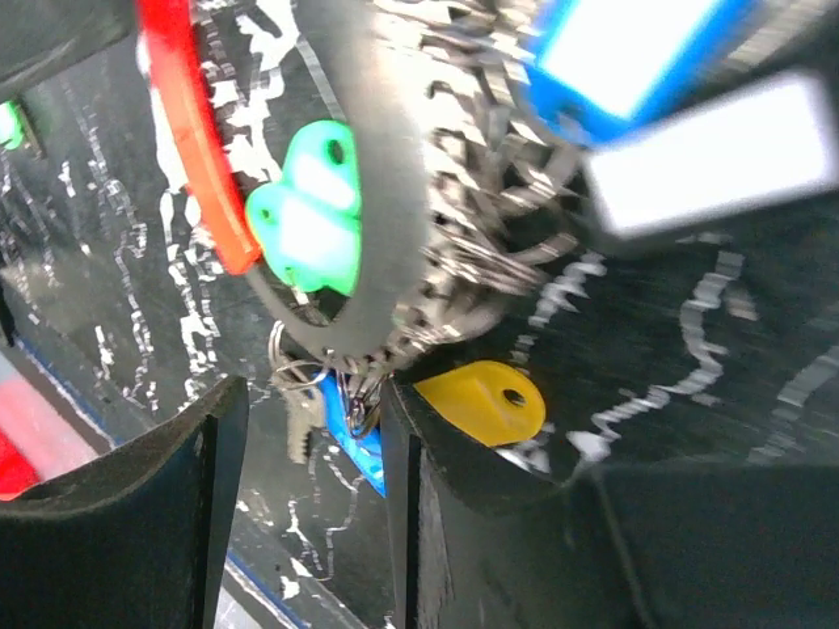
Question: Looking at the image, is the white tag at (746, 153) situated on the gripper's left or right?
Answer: right

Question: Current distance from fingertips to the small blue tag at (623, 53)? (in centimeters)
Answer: 10

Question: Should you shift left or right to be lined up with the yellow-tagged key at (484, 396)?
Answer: right

